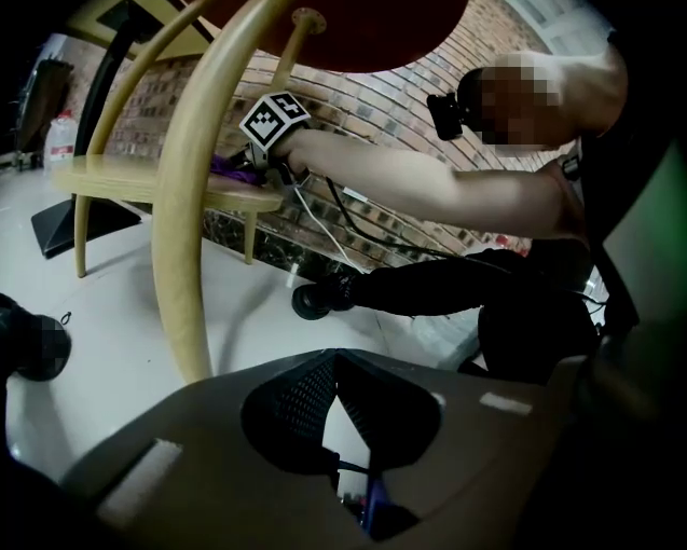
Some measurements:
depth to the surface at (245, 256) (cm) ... 51.4
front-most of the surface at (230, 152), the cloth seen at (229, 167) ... cloth seen at (229, 167)
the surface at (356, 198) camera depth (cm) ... 52.9
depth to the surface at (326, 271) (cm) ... 63.9
